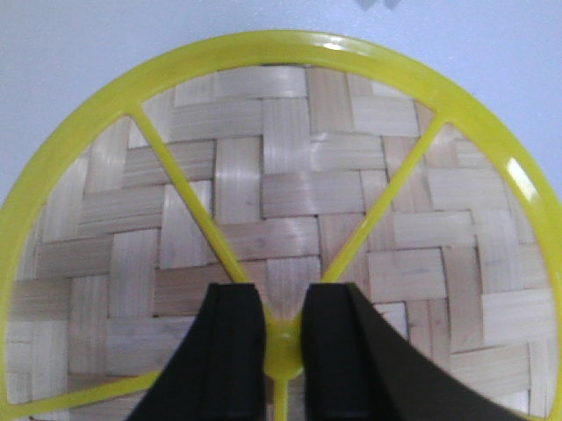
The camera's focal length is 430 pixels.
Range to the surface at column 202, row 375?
0.079 m.
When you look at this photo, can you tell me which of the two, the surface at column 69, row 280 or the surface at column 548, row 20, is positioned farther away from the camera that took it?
The surface at column 548, row 20.
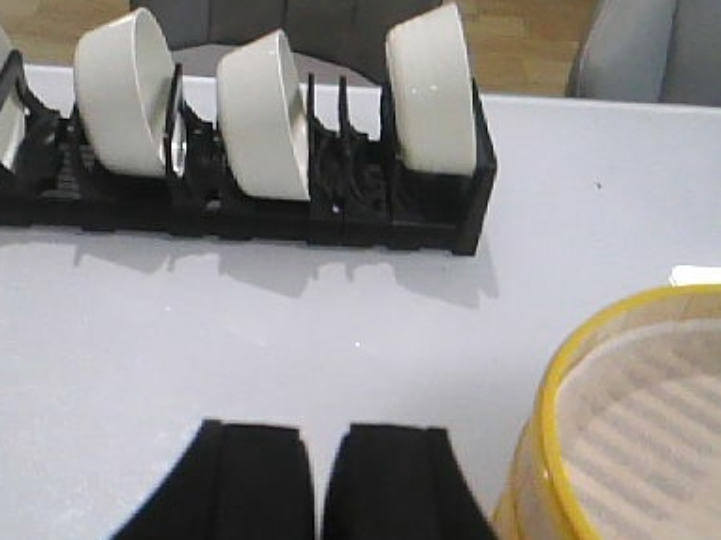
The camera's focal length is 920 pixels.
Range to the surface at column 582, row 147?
0.789 m.
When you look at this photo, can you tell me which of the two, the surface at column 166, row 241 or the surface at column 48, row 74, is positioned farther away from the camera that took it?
The surface at column 48, row 74.
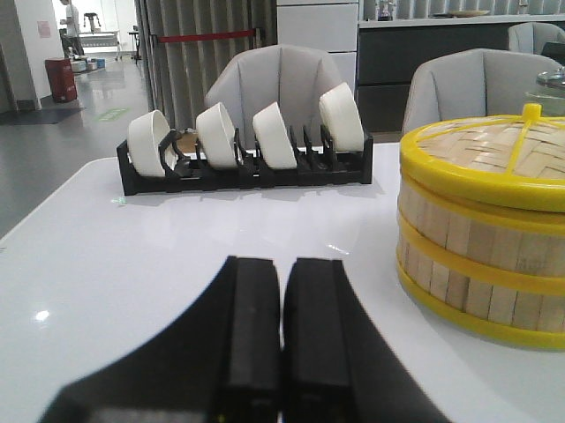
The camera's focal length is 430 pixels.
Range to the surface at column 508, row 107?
1.077 m.
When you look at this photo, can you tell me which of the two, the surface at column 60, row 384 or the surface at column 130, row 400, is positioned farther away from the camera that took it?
The surface at column 60, row 384.
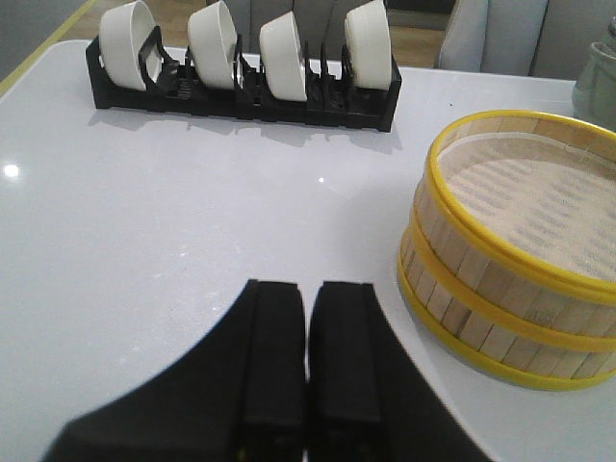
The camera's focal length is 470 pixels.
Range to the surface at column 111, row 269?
0.426 m.
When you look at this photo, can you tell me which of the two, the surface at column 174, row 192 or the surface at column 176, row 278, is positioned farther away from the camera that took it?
The surface at column 174, row 192.
